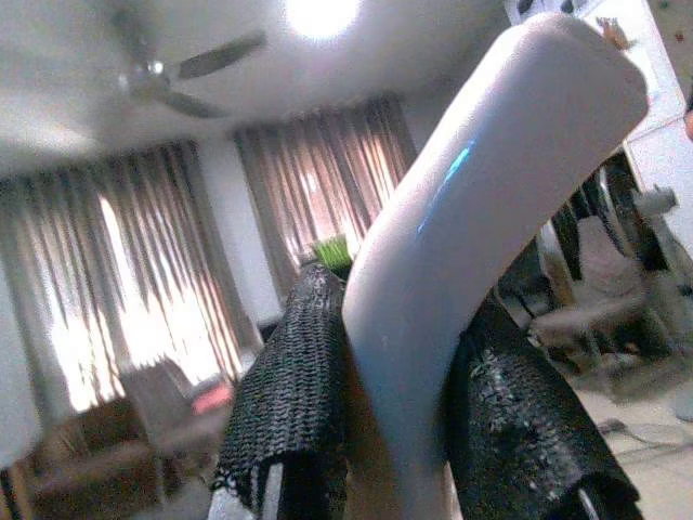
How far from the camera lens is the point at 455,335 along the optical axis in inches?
2.72

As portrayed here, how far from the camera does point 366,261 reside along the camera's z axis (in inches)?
2.88

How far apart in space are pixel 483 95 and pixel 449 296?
0.032 meters

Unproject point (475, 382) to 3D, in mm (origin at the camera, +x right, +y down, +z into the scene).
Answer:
(18, 17, 61)

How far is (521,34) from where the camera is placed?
69 mm

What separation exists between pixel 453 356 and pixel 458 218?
0.071ft

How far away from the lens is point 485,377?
0.060m

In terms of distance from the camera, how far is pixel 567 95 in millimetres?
67

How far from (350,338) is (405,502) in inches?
1.15

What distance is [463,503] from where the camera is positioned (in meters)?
0.062

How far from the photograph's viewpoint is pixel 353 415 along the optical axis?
0.072 m

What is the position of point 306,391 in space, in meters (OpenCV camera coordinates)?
(-0.005, 0.017, 0.057)

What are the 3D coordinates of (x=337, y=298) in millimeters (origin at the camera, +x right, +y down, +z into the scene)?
(-2, 7, 77)

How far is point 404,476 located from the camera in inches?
2.85

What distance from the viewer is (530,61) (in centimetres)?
6.7

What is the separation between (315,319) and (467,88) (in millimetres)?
45

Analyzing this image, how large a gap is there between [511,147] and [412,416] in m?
0.044
